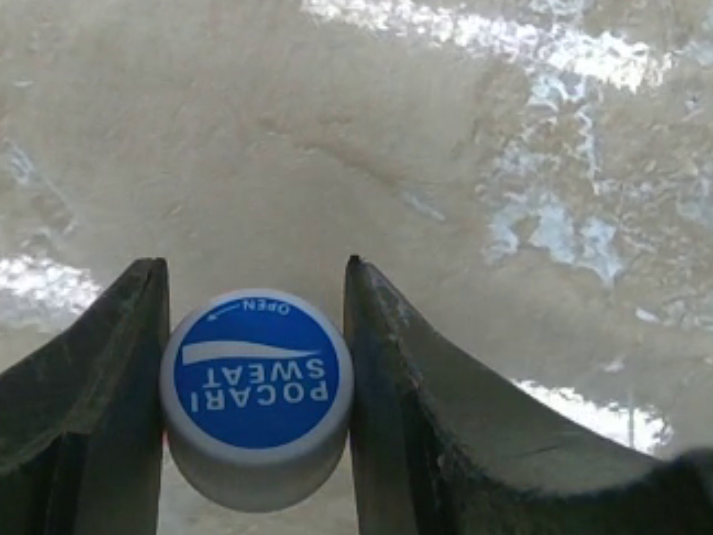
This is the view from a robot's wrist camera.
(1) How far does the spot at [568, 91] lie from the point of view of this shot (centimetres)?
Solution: 18.5
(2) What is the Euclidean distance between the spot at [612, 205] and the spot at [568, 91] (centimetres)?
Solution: 2.6
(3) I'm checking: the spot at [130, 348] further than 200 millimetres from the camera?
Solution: nope
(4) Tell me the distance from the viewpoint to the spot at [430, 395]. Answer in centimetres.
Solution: 9.2
